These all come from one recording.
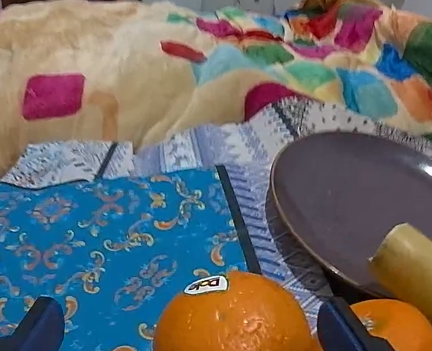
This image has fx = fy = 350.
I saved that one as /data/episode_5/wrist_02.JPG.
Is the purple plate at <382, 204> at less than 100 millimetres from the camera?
No

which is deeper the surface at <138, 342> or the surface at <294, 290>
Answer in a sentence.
The surface at <294, 290> is further away.

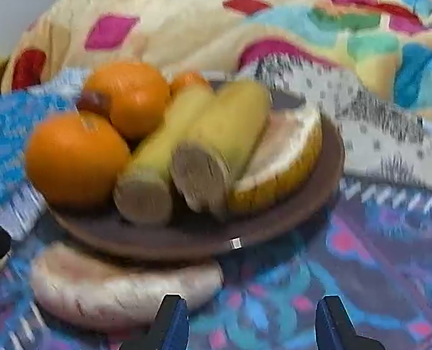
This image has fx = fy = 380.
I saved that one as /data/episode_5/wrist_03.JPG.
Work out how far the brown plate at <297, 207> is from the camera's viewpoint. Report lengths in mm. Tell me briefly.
195 millimetres or so.

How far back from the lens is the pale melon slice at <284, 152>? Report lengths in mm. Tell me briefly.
213 millimetres from the camera.

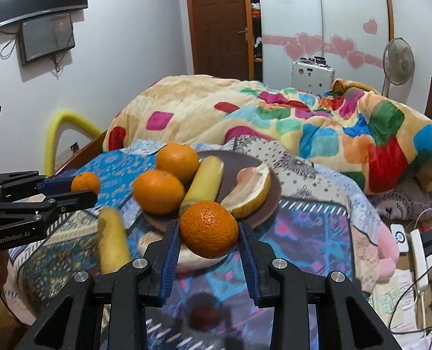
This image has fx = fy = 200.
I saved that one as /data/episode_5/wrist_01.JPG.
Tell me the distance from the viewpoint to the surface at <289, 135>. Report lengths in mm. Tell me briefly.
Looks like 510 millimetres.

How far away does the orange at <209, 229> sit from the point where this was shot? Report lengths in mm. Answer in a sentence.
It's about 105 millimetres away.

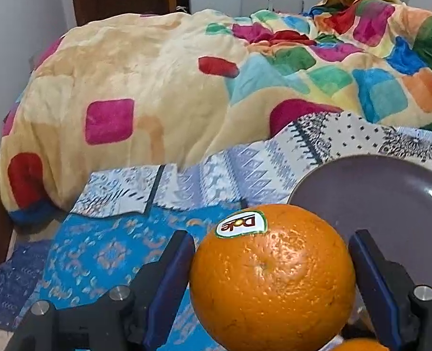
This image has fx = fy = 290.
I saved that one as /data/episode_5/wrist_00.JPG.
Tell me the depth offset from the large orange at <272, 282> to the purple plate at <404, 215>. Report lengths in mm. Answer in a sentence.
Depth difference is 149 millimetres.

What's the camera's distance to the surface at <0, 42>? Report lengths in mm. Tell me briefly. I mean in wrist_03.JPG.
About 1317 millimetres.

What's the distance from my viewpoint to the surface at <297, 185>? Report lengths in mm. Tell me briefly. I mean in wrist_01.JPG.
About 279 millimetres.

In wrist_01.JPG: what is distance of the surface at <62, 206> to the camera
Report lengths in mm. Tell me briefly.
Roughly 129 millimetres.

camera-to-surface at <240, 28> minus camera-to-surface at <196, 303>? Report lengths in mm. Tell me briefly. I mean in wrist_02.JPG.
Roughly 792 millimetres farther from the camera.

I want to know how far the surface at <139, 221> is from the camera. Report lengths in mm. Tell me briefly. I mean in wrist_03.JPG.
About 207 millimetres from the camera.

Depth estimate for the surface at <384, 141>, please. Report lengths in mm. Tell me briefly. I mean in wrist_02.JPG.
Roughly 310 millimetres from the viewpoint.

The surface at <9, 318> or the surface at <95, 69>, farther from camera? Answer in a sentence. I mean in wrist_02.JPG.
My answer is the surface at <95, 69>.

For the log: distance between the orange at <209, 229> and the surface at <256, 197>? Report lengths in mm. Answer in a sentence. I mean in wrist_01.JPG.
The distance is about 135 millimetres.

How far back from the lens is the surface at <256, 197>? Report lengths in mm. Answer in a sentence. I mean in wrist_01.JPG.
That's 229 millimetres.

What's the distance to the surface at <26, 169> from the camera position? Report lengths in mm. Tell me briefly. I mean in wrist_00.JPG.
Close to 481 millimetres.

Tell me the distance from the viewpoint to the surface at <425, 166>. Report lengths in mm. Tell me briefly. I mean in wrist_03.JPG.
Estimated at 237 millimetres.

